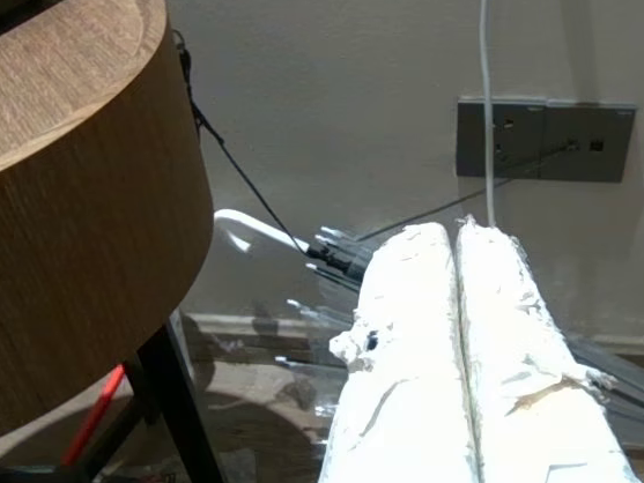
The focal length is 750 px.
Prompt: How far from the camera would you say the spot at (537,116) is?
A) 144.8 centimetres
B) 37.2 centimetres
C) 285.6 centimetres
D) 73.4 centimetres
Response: D

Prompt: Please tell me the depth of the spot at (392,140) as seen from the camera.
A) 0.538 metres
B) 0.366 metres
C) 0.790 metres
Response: C

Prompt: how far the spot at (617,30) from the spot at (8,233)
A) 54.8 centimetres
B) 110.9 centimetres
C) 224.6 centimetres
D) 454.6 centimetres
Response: A

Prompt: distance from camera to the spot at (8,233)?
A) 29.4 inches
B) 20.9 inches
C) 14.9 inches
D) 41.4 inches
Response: C

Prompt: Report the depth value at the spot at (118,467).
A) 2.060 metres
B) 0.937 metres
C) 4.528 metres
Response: B

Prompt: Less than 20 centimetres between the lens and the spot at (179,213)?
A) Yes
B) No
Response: B

